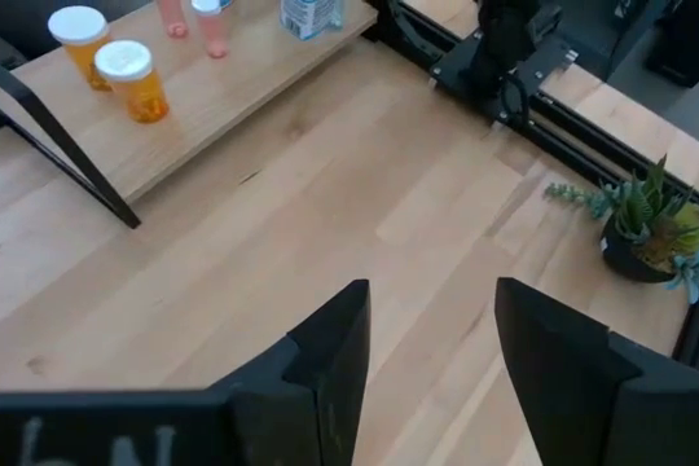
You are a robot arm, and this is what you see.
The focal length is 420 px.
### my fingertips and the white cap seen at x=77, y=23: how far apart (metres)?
about 0.442 m

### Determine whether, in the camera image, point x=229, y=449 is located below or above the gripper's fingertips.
below

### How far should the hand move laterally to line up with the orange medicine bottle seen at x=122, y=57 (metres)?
0.260 m to the left

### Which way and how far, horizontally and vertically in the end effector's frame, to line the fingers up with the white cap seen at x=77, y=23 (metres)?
0.298 m to the left and 0.096 m up

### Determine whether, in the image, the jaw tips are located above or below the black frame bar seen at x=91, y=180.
below

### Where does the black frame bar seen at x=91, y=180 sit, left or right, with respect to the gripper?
left

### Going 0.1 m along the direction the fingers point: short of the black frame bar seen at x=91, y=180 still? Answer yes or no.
yes

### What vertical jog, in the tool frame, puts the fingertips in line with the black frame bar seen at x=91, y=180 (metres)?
0.026 m down

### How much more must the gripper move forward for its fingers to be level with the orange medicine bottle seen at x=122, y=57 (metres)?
about 0.305 m

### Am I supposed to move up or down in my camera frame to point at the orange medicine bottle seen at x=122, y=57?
up

